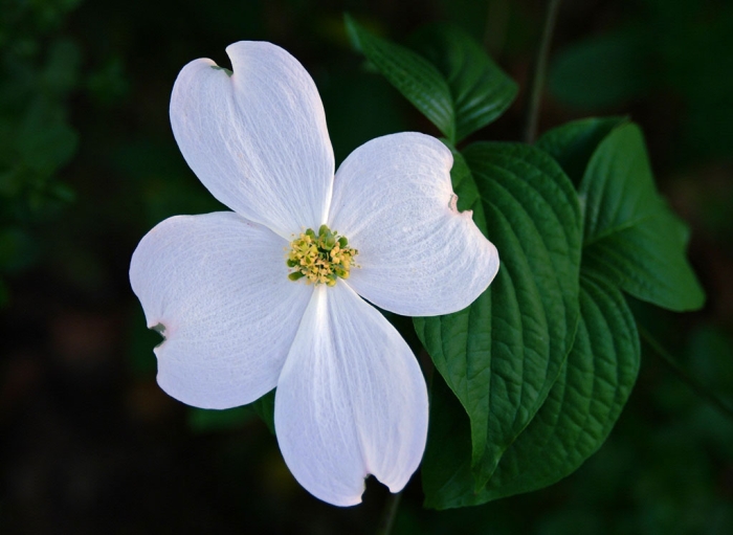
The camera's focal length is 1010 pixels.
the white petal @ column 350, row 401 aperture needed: 2.7 cm
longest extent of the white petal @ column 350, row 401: 4.0 cm
